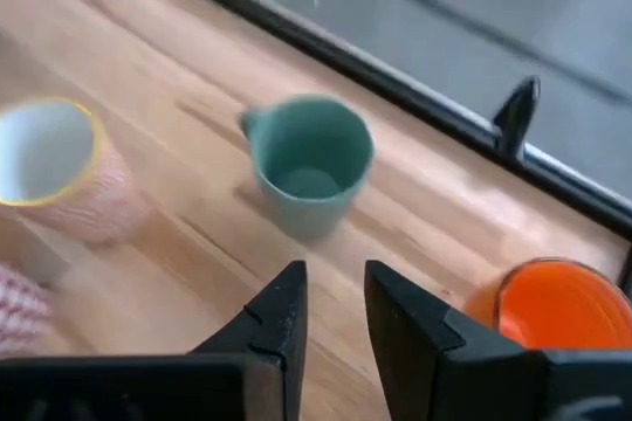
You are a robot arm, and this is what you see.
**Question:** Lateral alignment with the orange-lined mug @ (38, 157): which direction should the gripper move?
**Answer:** left

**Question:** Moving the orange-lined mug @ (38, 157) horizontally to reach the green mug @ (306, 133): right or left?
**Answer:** right

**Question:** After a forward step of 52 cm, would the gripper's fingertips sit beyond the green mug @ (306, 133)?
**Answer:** yes

